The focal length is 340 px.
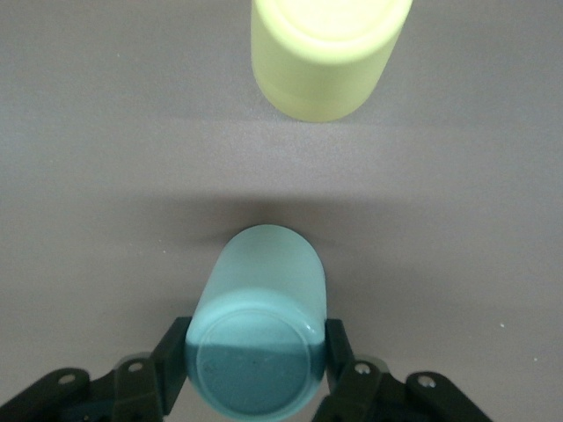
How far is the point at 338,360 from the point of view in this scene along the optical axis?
12.1 cm

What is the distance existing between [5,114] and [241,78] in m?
0.142

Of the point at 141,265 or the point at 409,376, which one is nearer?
the point at 409,376

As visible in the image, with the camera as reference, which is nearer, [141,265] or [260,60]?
[260,60]

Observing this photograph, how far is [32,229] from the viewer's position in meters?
0.209

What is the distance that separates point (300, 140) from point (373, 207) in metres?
0.059

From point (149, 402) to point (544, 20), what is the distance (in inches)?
10.31

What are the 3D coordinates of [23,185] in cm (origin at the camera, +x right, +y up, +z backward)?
(-15.9, 1.6, -20.6)

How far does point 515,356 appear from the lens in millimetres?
212

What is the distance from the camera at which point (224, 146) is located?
20.1 cm

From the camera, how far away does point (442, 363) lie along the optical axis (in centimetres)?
21.4

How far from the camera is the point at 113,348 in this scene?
0.217 meters

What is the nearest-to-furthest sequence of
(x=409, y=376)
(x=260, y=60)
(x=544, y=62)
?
1. (x=409, y=376)
2. (x=260, y=60)
3. (x=544, y=62)

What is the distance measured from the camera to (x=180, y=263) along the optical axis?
0.209 metres

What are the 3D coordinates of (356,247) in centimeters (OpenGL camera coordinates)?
(4.4, -2.1, -20.6)

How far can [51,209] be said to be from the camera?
20.7cm

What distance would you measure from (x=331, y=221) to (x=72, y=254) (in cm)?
16.1

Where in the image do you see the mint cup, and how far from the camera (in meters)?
(259, 346), 0.127 meters
